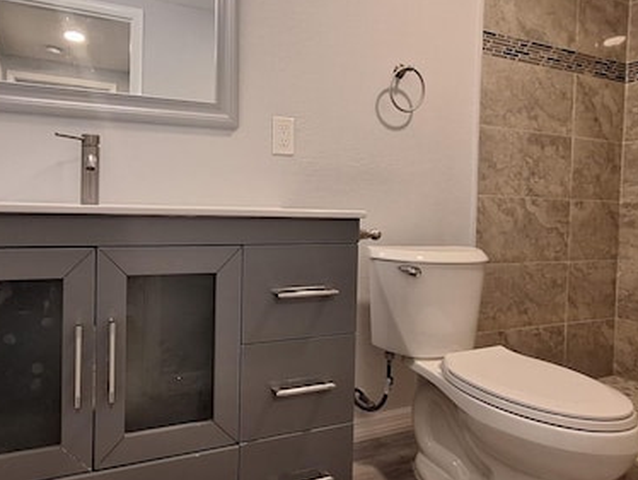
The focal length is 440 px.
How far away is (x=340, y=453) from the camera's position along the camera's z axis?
3.71 ft

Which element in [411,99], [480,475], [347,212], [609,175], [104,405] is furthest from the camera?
[609,175]

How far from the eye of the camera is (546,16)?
2.08 m

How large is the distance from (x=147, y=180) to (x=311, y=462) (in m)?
0.89

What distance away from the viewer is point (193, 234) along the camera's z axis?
2.99 feet

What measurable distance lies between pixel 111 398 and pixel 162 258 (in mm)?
293

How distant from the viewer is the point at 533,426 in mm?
1110

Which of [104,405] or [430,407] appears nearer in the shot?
[104,405]

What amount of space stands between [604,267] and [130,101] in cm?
231

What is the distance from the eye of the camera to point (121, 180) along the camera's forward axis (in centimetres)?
125

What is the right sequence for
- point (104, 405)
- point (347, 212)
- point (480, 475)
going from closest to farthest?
point (104, 405), point (347, 212), point (480, 475)

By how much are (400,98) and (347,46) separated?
0.29 meters

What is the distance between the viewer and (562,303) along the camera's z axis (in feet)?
7.38

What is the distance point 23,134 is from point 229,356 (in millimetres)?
841

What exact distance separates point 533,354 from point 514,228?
573mm

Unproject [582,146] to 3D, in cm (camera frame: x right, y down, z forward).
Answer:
(118, -44, 226)

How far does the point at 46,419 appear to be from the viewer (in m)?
0.79

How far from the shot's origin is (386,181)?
5.75 feet

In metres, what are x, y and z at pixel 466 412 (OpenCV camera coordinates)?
(0.36, 0.44, 1.25)

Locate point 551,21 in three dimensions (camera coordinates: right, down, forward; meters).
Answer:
(0.99, -0.97, 2.10)

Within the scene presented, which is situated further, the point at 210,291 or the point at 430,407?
the point at 430,407

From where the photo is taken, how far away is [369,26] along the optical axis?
1.66 m

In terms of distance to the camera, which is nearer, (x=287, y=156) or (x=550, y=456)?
(x=550, y=456)
